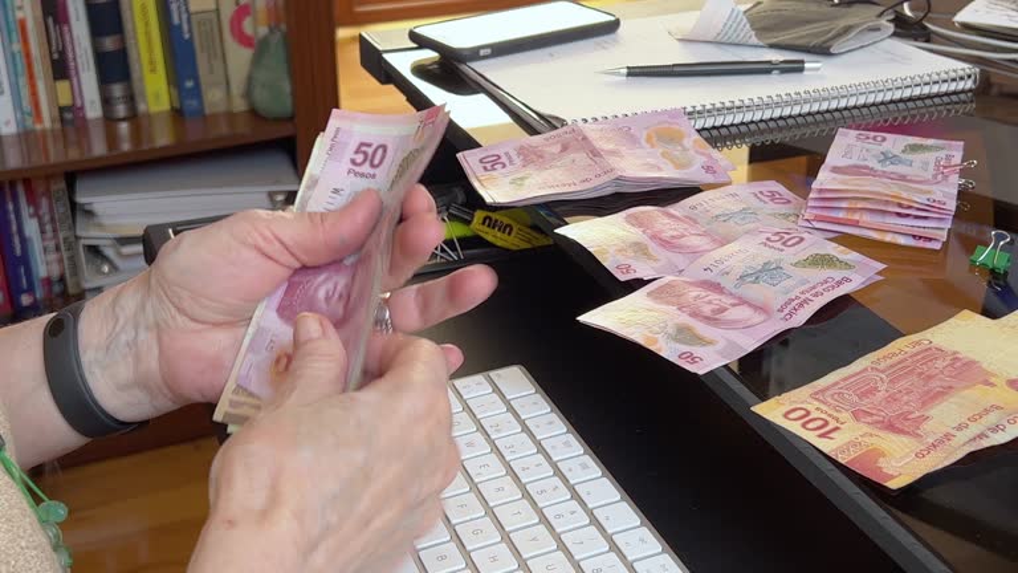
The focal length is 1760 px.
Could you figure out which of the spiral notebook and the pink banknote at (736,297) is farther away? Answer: the spiral notebook
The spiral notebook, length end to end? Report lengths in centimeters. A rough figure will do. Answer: 27 centimetres
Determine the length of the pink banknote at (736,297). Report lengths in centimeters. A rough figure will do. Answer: 13 centimetres
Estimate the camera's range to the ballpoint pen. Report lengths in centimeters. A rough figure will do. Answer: 95 centimetres
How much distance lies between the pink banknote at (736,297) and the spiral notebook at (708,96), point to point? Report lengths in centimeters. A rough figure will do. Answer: 20 centimetres
